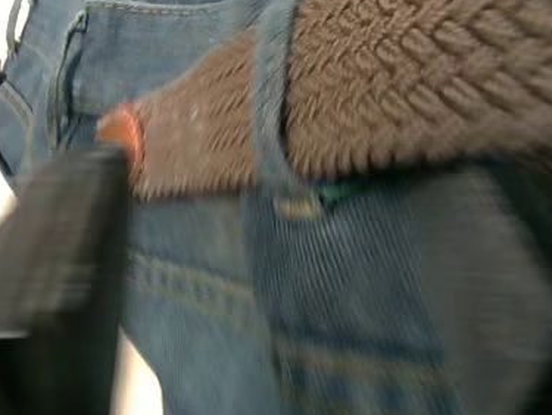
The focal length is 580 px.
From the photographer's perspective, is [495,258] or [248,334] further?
[248,334]

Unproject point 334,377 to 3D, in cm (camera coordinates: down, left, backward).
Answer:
(3.2, -1.1, -11.7)

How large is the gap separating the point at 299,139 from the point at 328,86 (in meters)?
0.012

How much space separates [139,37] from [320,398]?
0.144 metres

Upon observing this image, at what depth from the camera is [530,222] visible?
71mm

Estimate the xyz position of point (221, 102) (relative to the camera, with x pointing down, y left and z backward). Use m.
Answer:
(-0.023, 0.012, -0.127)

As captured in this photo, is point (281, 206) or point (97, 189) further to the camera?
point (281, 206)

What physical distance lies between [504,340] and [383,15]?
0.151 feet

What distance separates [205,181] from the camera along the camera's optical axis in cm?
14.3

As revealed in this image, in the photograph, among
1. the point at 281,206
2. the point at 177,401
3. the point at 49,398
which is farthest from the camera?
the point at 177,401

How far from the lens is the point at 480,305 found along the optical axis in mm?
71

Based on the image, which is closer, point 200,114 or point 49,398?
point 49,398

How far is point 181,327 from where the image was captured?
0.168m

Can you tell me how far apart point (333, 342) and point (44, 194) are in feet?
0.214

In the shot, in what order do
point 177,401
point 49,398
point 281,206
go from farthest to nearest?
1. point 177,401
2. point 281,206
3. point 49,398

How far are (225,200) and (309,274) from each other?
0.108 ft

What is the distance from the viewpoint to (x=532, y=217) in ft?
0.235

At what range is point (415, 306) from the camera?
0.101 meters

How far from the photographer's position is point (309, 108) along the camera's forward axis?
99mm

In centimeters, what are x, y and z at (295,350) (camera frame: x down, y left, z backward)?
(2.9, -0.4, -12.5)

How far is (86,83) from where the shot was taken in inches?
8.99

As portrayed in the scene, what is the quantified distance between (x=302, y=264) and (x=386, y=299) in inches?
0.75

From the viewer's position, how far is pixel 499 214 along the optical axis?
0.072 metres
